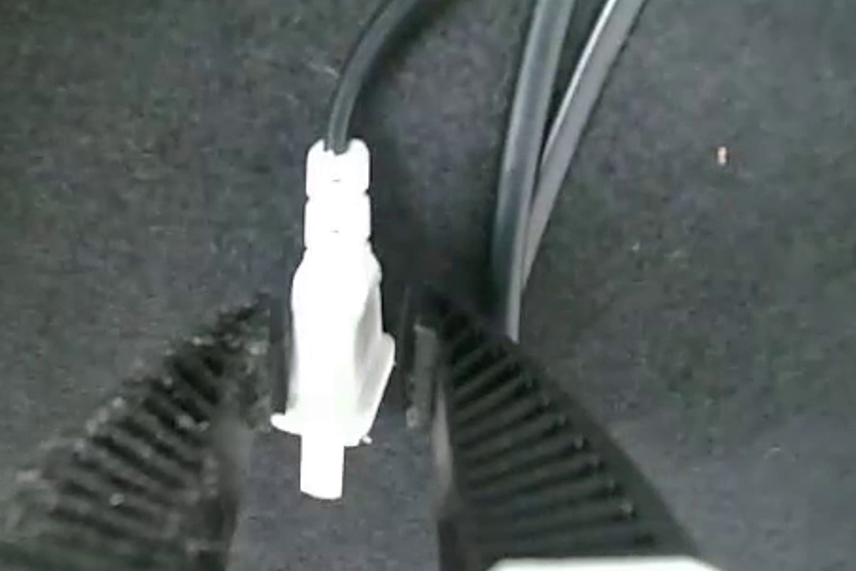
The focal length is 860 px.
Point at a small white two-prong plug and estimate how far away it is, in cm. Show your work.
Position in the image: (339, 343)
Endpoints: (291, 313), (383, 325)
Span in pixels = √((383 − 291)² + (325 − 313)²) = 93 px
Real span ≈ 1.4 cm
Distance from the camera = focal length × real span ÷ span in pixels = 860 × 1.4 ÷ 93 = 12.9 cm
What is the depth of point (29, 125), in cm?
12.0
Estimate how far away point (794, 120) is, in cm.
11.5
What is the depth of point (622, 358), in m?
0.14
